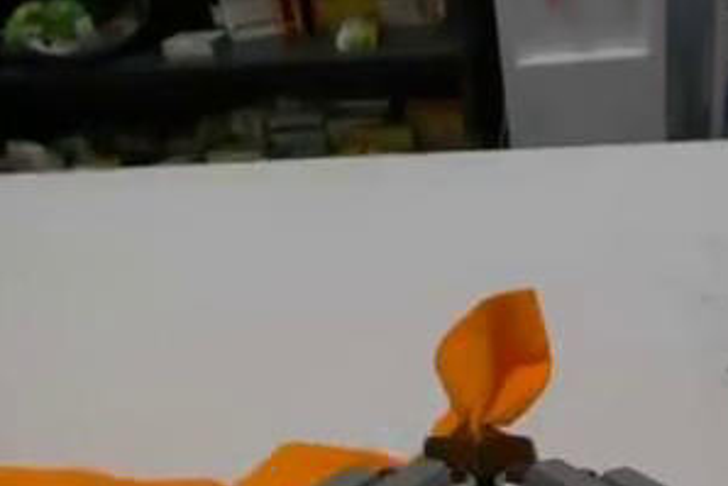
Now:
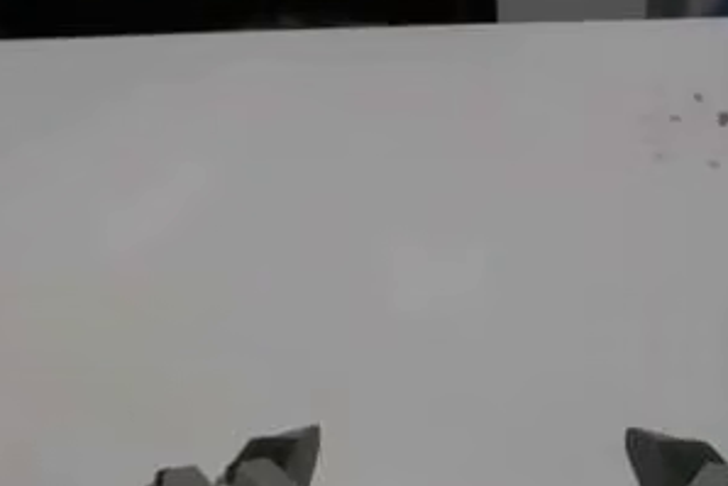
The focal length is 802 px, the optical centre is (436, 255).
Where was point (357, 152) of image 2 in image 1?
[313, 357]
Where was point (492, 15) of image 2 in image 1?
[499, 98]
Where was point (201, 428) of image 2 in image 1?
out of view
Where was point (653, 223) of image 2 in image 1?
out of view
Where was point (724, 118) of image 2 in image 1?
out of view
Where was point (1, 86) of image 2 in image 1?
out of view
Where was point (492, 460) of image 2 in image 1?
out of view
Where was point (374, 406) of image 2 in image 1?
out of view
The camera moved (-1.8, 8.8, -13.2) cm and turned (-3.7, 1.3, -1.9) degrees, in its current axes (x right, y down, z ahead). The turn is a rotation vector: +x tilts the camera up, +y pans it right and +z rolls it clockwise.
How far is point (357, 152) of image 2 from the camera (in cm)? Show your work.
Match in image 1: (313, 357)
Lens distortion: small
Without the rotation = (313, 357) rotated by (3.7, -1.3, 1.9) degrees = (293, 301)
Disparity in y = 301 - 152 = 149 px
Pixels from centre = 301 - 255 = 46 px
Depth = (focal length × move down - pixels from centre × move ahead) / disparity = (802 × 8.8 - 46 × (-13.2)) / 149 = (7057.6 - (-607.2)) / 149 = 7664.8 / 149 = 51.4 cm
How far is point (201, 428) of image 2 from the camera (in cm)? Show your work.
Match in image 1: out of view, so can't triangulate
Depth by eye ≈ 35.2 cm
